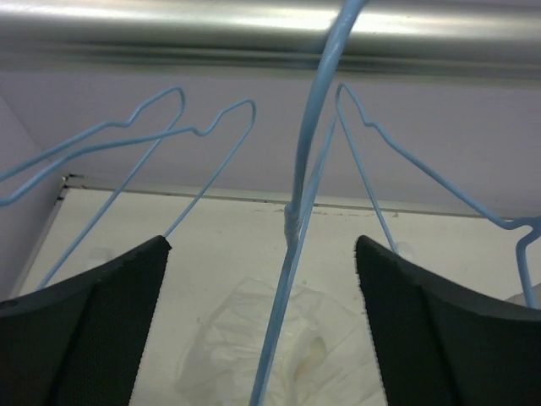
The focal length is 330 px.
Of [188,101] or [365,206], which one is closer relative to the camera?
[188,101]

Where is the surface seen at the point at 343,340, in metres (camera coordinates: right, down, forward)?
(0.107, 0.213, 0.520)

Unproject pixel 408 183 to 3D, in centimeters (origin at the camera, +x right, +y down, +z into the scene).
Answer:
(25.6, -4.2, 63.3)

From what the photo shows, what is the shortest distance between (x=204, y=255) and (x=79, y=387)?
1.669 ft

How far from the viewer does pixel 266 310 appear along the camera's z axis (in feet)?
1.769

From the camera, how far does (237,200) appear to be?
2.171 feet

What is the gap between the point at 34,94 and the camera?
0.509 m

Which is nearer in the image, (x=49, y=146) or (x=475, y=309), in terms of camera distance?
(x=475, y=309)

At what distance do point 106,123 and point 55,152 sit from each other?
0.479 feet

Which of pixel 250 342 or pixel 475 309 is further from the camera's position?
pixel 250 342

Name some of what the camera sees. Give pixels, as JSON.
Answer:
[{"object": "hanger", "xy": [301, 161]}]

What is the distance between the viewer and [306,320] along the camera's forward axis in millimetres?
534

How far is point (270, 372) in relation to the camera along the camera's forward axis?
48.7cm

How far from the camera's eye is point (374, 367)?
0.499m

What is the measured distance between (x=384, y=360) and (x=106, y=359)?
95 mm

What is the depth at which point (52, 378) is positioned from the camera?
7.8 cm

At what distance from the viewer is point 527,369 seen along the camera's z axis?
5.7cm

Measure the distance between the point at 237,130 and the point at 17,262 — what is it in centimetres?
44.3
